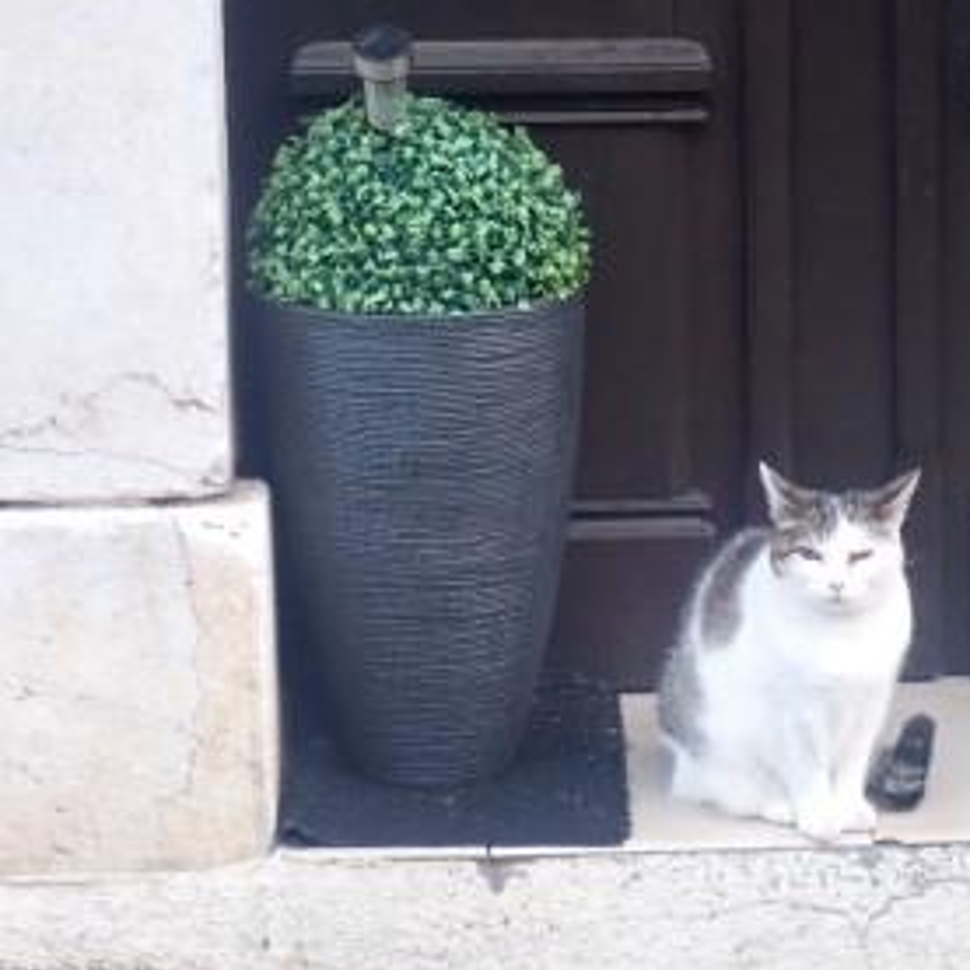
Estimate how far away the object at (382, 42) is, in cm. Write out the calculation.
Edges: (352, 42), (412, 42)
Real size ≈ 5.4 cm
Size in pixels = 412 − 352 = 60 px
Focal length ≈ 4520 px
Depth = focal length × real size ÷ size in pixels = 4520 × 5.4 ÷ 60 = 406.8 cm
